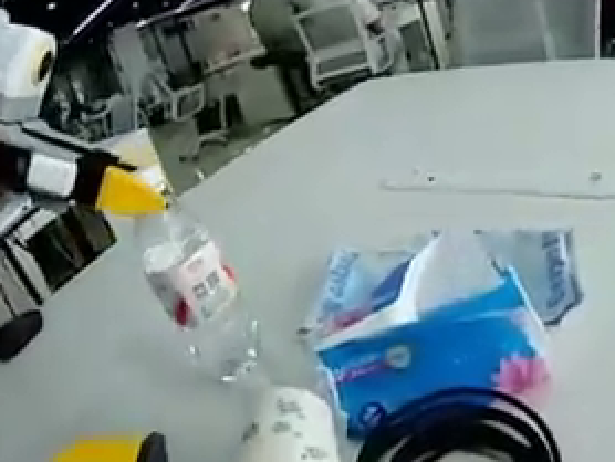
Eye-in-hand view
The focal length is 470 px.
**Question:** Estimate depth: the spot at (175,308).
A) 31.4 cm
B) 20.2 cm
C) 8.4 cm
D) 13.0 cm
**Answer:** A

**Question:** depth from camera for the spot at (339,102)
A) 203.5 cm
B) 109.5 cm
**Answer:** B

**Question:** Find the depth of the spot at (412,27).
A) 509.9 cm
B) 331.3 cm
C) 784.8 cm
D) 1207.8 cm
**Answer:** B

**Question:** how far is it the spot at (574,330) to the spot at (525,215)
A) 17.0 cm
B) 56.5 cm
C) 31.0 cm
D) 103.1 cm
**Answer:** A

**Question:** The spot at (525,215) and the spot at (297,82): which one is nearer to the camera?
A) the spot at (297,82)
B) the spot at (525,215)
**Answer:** B

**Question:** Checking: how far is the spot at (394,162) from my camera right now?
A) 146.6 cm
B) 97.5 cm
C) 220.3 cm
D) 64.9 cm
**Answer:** D

